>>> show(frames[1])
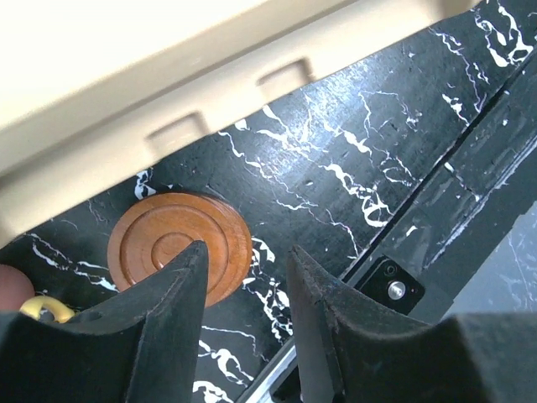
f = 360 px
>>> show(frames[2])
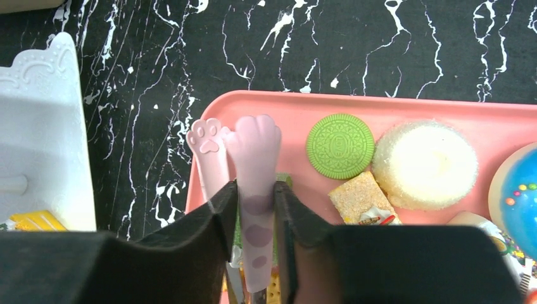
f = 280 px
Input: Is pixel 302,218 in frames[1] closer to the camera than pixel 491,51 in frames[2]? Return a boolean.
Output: False
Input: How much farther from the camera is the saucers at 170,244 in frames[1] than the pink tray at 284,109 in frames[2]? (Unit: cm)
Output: 10.2
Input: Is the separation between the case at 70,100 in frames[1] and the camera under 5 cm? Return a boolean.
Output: False
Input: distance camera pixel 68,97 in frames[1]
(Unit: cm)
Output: 10.7
